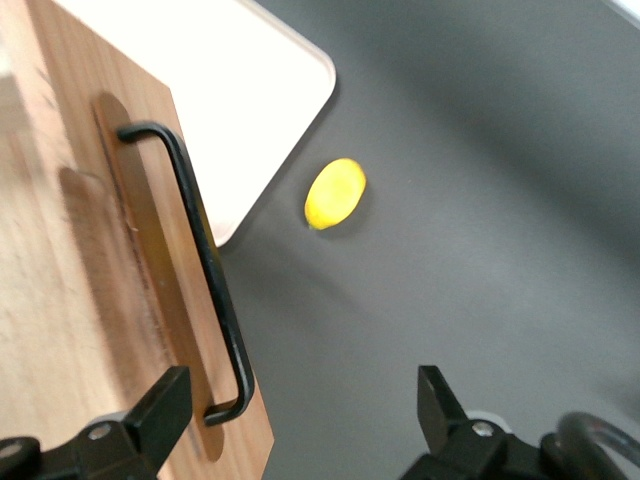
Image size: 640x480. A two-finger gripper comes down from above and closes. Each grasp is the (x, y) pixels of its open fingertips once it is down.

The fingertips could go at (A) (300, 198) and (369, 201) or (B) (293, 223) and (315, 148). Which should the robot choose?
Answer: A

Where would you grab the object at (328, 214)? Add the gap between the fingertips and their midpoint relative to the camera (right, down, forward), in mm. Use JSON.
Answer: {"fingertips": [[308, 179], [362, 212]], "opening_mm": 73, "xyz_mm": [12, -52, 445]}

